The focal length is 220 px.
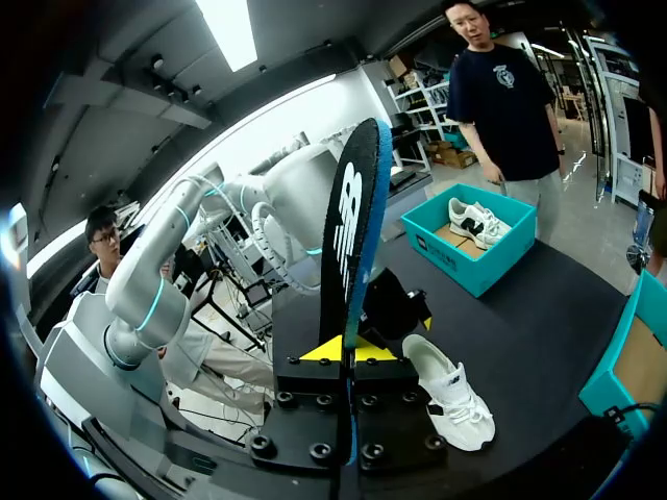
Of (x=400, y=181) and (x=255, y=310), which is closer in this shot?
(x=400, y=181)

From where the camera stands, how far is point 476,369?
0.381 m

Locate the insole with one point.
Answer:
(349, 239)

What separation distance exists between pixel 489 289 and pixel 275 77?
5.059 m

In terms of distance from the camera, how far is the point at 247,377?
102.4cm

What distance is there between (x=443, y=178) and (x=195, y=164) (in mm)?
4868

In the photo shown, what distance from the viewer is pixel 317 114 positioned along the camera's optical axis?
3849 mm

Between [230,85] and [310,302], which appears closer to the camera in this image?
[310,302]

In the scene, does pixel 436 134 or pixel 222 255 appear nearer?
pixel 222 255

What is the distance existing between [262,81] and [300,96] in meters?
0.934

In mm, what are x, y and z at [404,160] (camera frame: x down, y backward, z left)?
(-1921, -4024, -1101)

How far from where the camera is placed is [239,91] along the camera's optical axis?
3.136 meters

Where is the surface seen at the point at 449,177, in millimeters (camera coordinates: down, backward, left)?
(-1203, -2952, -1519)

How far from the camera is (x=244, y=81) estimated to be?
9.926 feet

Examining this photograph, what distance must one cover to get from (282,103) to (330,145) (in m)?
1.486

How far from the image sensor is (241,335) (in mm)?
2250

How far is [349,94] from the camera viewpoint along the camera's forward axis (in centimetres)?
381.5

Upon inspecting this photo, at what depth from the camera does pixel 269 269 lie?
51.86 inches
